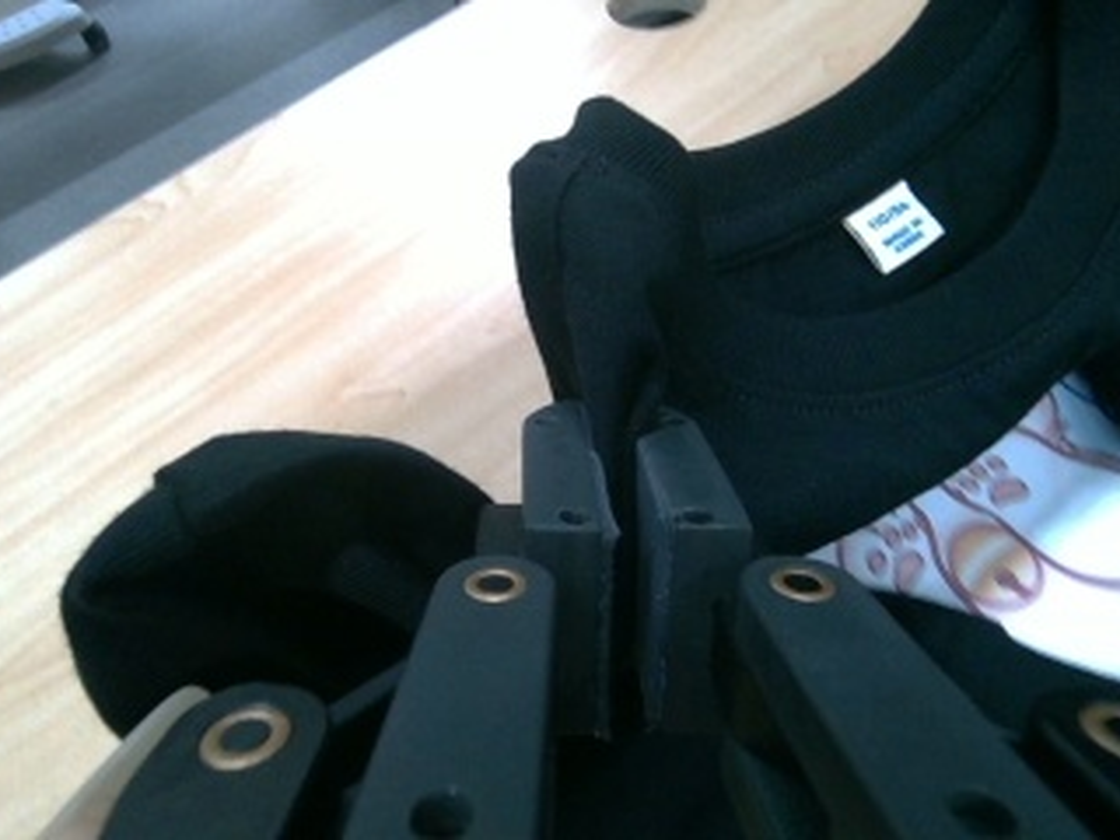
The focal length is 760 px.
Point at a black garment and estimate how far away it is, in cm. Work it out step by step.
Position in the image: (1062, 117)
Endpoints: (869, 72), (979, 448)
Size in the image = √((979 - 869)² + (448 - 72)²) = 392 px
True size ≈ 7.5 cm
Distance = focal length × true size / size in the image = 760 × 7.5 / 392 = 14.5 cm
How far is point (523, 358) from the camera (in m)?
0.267
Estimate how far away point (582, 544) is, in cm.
8.2
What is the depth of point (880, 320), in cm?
13.8
